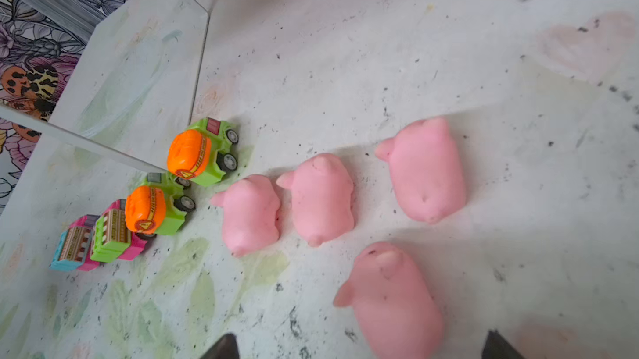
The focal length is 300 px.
Input: Would a 5 centimetres slot accommodate the pink pig located at (x=386, y=293) widthwise?
a. Yes
b. No
Output: a.
Input: Planning a pinch grasp on the placed pig located at (x=319, y=183): how wide is it?
a. 3 centimetres
b. 8 centimetres
c. 2 centimetres
d. 5 centimetres
Output: a.
Input: How far is the pink pig located at (x=386, y=293) away from the placed pig located at (x=319, y=183)? Round it.
Output: 6 centimetres
